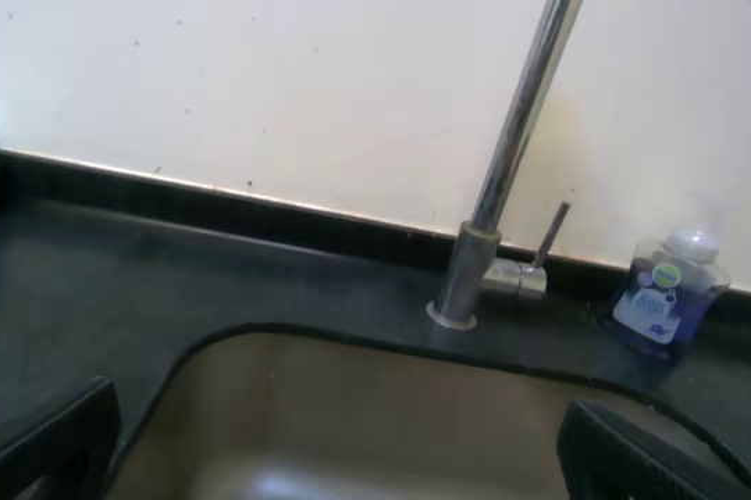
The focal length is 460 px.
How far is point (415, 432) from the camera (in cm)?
42.7
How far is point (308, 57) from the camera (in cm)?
44.6
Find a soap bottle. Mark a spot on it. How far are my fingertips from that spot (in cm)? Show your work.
Where the fingertips would meet: pixel (340, 394), depth ≈ 9.9 cm
Soap bottle: pixel (676, 282), depth ≈ 43.4 cm
Ahead = object depth - fingertip depth = 43.4 - 9.9 = 33.5 cm
Right of the fingertips ≈ 32.4 cm
Down from the fingertips ≈ -0.3 cm
Distance = √(ahead² + right² + down²) = √(33.5² + 32.4² + (-0.3)²) = 46.6 cm
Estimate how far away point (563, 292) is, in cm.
53.3
